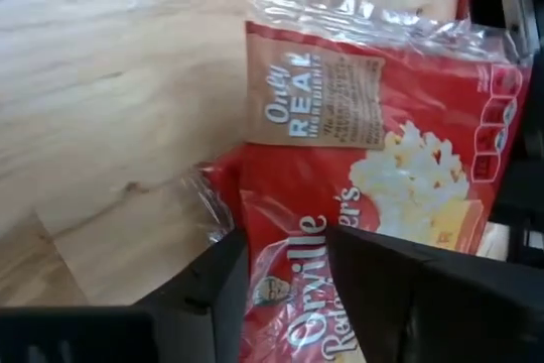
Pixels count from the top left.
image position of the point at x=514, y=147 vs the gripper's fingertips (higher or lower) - higher
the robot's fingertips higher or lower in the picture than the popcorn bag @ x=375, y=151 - lower
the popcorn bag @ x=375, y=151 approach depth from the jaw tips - 1.5 cm
